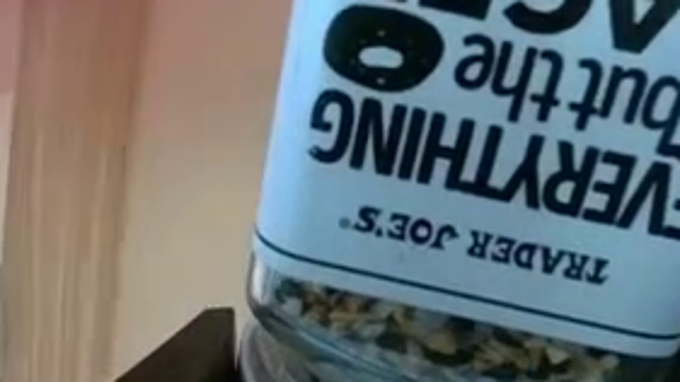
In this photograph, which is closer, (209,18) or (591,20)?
(591,20)

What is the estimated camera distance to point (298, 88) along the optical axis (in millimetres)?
67

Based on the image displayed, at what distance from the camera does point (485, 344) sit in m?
0.073

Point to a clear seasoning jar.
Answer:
(516,73)

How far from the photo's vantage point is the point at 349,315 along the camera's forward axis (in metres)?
0.074

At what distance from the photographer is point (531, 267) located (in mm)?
70

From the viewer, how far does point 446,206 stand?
0.068 metres

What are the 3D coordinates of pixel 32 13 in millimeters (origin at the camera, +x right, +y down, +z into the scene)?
(-51, -30, 130)

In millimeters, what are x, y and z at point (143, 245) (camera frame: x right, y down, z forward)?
(-36, 10, 143)

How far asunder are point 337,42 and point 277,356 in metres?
0.034

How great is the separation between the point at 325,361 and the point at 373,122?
0.025m

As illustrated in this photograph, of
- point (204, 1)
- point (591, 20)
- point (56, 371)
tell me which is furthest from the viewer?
point (56, 371)

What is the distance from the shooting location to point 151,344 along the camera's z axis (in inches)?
5.91

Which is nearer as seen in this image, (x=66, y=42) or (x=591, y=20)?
(x=591, y=20)

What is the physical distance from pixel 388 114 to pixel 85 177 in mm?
88

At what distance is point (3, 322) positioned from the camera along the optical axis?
0.488ft

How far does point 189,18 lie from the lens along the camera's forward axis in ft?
0.427
